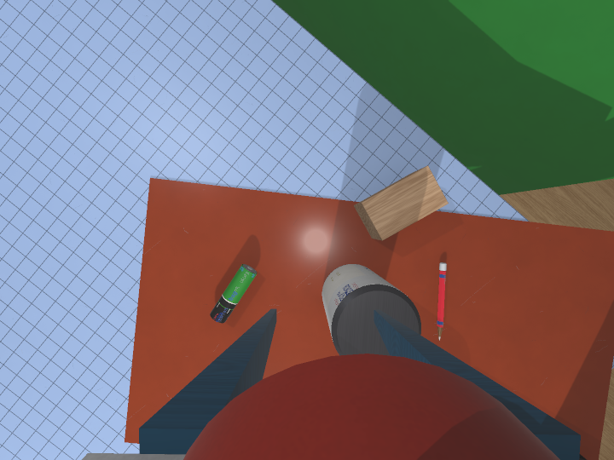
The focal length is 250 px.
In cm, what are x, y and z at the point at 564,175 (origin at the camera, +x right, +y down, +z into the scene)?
(60.8, -13.0, 58.8)

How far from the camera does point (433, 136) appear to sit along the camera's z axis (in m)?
0.80

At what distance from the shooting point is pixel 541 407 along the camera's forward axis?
1.037 feet

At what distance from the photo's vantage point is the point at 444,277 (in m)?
0.30

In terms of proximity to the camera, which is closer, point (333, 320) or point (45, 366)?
point (333, 320)

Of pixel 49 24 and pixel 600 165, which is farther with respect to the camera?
pixel 600 165

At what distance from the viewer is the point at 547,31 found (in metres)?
0.39

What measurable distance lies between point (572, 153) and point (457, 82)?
28.7 centimetres

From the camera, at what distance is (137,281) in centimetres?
30.6

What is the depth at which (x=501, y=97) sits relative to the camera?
537 mm

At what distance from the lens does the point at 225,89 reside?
0.989 ft

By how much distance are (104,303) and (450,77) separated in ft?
2.58

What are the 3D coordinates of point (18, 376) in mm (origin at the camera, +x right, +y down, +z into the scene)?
(-357, 182, 308)

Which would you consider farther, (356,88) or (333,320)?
(356,88)

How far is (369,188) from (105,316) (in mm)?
363

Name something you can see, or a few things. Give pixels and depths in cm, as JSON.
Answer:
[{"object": "pencil", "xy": [441, 297], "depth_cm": 30.3}, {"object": "block", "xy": [401, 204], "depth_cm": 26.3}, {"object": "battery", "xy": [233, 293], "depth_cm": 28.6}, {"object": "can", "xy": [358, 307], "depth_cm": 19.8}]

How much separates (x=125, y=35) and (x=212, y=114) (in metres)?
0.14

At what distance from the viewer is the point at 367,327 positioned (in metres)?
0.20
